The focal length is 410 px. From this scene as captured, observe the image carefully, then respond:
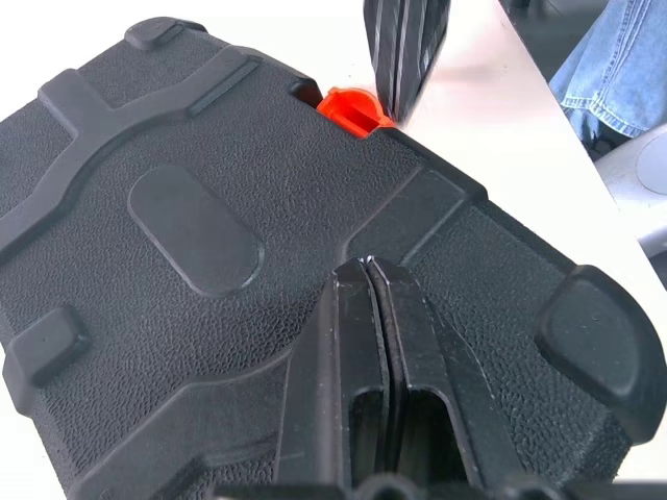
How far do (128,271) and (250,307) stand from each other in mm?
41

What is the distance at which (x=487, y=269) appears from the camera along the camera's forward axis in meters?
0.102

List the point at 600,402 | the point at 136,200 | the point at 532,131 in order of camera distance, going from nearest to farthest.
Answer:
the point at 600,402, the point at 136,200, the point at 532,131

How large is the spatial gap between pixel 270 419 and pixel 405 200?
0.065 meters

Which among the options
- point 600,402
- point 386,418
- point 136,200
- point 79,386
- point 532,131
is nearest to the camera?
point 386,418

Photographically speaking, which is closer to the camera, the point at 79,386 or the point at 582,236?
the point at 79,386

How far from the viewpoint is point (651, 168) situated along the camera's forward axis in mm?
301

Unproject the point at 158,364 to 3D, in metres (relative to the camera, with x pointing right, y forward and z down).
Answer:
(-0.044, 0.104, 0.029)

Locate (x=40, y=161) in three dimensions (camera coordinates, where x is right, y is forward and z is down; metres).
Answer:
(-0.107, 0.151, -0.033)

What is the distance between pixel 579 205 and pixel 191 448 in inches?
6.44

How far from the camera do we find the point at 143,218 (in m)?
0.127

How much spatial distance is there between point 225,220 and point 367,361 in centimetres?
7.4

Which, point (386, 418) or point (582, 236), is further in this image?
point (582, 236)

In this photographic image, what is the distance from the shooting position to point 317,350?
66 mm

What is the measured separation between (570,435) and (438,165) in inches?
2.89

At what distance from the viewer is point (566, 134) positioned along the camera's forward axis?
7.24 inches

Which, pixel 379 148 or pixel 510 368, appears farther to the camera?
pixel 379 148

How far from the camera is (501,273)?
10.1 centimetres

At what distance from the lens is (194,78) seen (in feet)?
0.505

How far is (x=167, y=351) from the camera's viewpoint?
0.105 m

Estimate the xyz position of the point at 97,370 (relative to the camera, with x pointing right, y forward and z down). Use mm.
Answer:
(-61, 106, 31)

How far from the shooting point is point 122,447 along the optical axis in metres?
0.094

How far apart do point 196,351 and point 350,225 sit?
5.1cm
